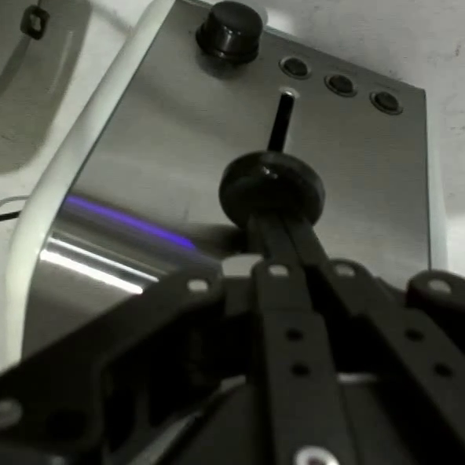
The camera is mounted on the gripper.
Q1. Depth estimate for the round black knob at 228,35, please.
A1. 24.9 centimetres.

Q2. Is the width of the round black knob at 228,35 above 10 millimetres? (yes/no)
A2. Yes.

